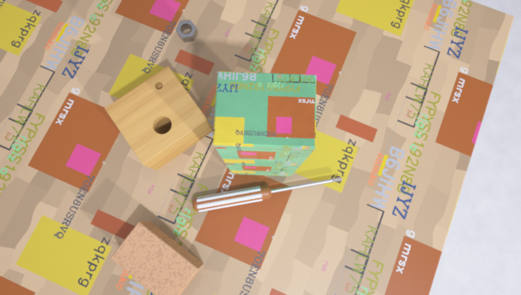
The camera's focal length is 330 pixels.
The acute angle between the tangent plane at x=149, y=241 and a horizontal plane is 0°.
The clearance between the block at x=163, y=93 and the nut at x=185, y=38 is 4.7 cm.
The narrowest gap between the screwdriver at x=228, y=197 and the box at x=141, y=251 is 3.5 cm.
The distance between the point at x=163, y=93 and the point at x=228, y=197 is 11.4 cm.
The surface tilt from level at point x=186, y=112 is 0°.
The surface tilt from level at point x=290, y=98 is 0°.
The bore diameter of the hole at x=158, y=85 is 0.7 cm.
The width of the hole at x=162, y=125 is 1.7 cm.
